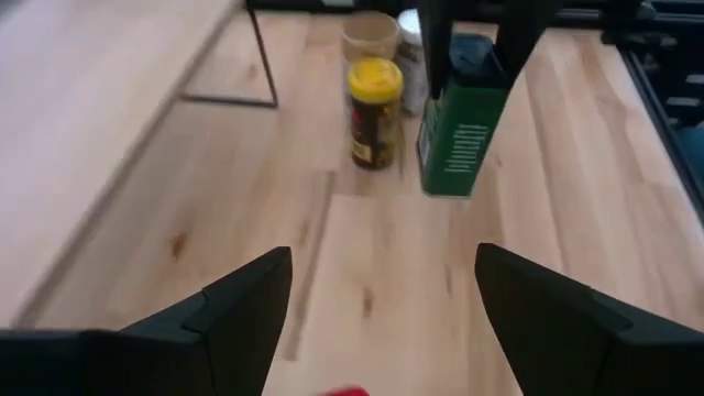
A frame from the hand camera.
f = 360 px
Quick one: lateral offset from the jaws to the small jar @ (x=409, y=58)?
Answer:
4.7 centimeters to the right
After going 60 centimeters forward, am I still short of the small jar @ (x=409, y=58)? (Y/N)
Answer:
N
